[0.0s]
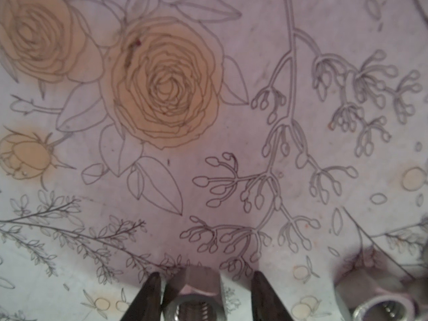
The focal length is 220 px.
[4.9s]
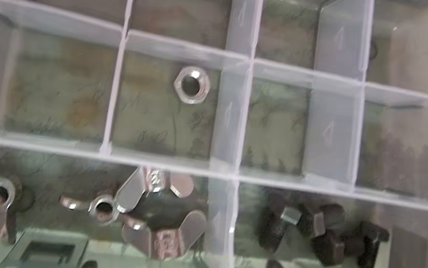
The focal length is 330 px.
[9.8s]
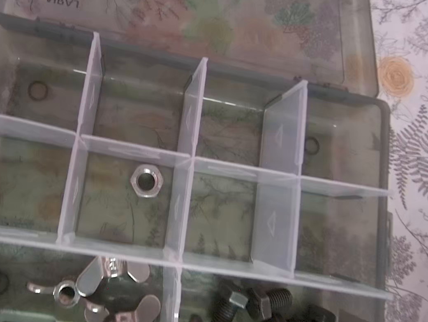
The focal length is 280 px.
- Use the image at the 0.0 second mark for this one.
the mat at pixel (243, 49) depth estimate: 0.071 metres
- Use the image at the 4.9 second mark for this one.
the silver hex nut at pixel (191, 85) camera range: 0.233 metres
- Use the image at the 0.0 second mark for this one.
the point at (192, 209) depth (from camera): 0.088 metres
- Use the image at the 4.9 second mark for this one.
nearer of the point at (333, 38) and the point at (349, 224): the point at (333, 38)
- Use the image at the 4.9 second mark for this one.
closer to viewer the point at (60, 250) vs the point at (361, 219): the point at (60, 250)
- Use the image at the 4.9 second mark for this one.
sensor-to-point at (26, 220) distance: 0.209 metres
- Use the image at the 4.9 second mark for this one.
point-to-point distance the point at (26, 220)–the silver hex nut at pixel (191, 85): 0.137 metres
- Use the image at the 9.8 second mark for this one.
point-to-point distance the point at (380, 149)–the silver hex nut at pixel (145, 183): 0.180 metres
